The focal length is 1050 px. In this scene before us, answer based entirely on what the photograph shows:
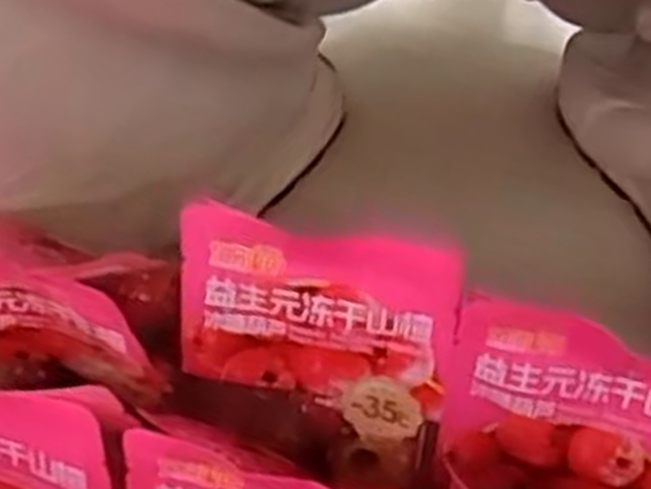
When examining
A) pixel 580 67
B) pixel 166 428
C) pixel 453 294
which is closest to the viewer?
pixel 166 428

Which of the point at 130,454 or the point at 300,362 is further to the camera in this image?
the point at 300,362

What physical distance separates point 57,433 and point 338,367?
0.08 m

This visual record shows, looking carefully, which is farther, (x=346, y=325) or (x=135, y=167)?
(x=135, y=167)

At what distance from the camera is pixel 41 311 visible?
12.16 inches

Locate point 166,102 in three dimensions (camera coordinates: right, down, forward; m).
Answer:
(-0.057, -0.051, 0.381)

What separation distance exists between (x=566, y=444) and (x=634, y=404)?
0.076 feet

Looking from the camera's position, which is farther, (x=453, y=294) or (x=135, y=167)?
(x=135, y=167)

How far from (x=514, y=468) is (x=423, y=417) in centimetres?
3.3

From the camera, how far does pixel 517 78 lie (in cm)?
60.4

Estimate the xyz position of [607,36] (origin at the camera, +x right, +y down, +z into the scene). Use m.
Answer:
(0.131, -0.096, 0.484)

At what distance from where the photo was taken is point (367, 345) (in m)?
0.30

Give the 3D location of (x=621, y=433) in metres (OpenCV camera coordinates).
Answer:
(0.083, 0.053, 0.290)

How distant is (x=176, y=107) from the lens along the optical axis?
1.274 ft

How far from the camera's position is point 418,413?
309 mm

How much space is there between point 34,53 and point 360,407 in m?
0.14

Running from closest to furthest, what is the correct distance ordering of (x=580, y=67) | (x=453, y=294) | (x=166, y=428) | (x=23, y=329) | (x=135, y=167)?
(x=166, y=428) < (x=453, y=294) < (x=23, y=329) < (x=135, y=167) < (x=580, y=67)

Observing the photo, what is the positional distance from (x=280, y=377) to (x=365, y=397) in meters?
0.03

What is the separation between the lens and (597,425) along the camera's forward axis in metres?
0.29

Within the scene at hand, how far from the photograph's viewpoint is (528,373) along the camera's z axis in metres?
0.29

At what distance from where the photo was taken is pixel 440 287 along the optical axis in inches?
11.22

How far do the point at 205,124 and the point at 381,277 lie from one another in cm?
15.8

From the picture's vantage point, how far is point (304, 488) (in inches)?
9.72
